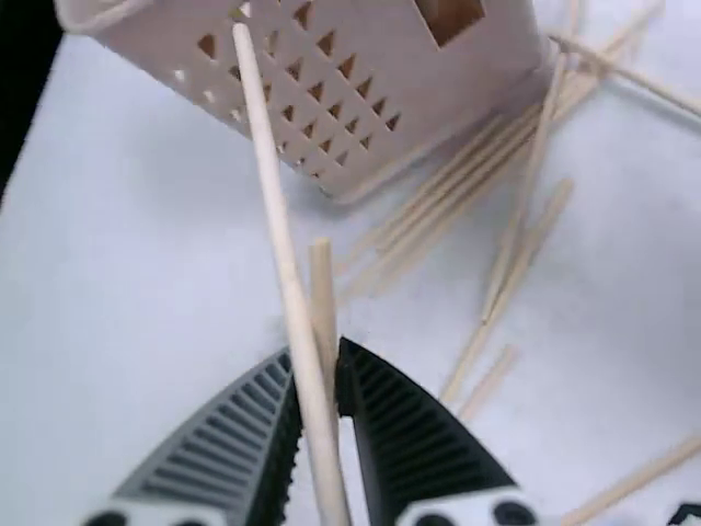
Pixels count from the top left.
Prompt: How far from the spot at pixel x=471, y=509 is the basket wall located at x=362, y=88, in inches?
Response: 7.5 in

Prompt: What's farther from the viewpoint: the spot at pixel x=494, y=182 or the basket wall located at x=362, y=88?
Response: The spot at pixel x=494, y=182

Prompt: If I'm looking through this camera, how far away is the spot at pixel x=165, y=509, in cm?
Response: 7.7 cm

